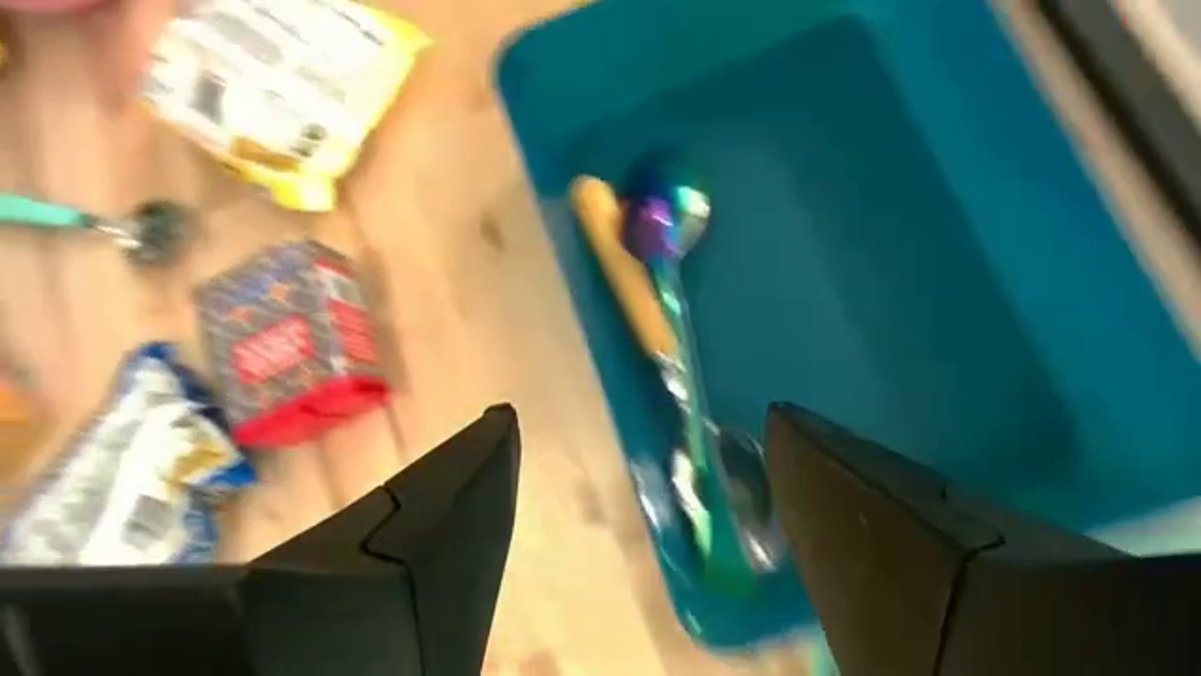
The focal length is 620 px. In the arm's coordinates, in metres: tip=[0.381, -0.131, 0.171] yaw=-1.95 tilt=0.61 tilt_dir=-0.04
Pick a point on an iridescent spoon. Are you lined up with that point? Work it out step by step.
Iridescent spoon: pixel (719, 476)
Going straight down, the gripper lands at: (707, 458)
Offset right in the image ~ 0.005 m
Offset up in the image ~ -0.007 m
Image right, in the arm's axes = (cos(yaw), sin(yaw)) = (cos(-1.95), sin(-1.95)) = (-0.370, -0.929)
Image up, in the arm's axes = (-sin(yaw), cos(yaw)) = (0.929, -0.370)
Move = offset right * image right + offset up * image up = 0.005 * (-0.370, -0.929) + (-0.007) * (0.929, -0.370) = (-0.008, -0.002) m
Goal = tip + move = (0.381, -0.131) + (-0.008, -0.002) = (0.373, -0.133) m
Distance to move = sqrt((-0.008)**2 + (-0.002)**2) = 0.008 m
Lined up (within 0.02 m)? 0.008 < 0.02, so yes
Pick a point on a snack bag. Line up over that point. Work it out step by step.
Snack bag: pixel (115, 509)
Going straight down, the gripper lands at: (707, 458)
Offset right in the image ~ -0.277 m
Offset up in the image ~ -0.025 m
Image right, in the arm's axes = (cos(yaw), sin(yaw)) = (cos(-1.95), sin(-1.95)) = (-0.370, -0.929)
Image up, in the arm's axes = (-sin(yaw), cos(yaw)) = (0.929, -0.370)
Move = offset right * image right + offset up * image up = -0.277 * (-0.370, -0.929) + (-0.025) * (0.929, -0.370) = (0.079, 0.267) m
Goal = tip + move = (0.381, -0.131) + (0.079, 0.267) = (0.460, 0.136) m
Distance to move = sqrt(0.079**2 + 0.267**2) = 0.278 m
Already lined up (within 0.02 m)? 0.278 >= 0.02, so no
